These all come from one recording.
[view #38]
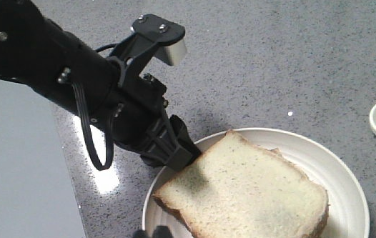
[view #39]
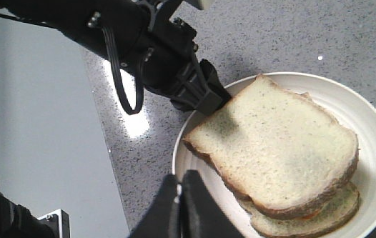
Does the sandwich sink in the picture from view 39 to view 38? yes
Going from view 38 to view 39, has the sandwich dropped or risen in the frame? risen
